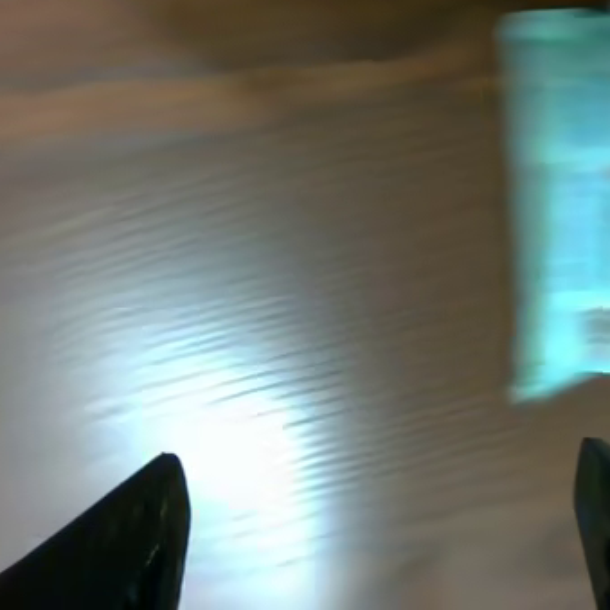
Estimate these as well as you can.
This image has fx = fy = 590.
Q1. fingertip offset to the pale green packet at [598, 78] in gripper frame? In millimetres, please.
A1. Right by 67 mm / up by 55 mm / forward by 109 mm.

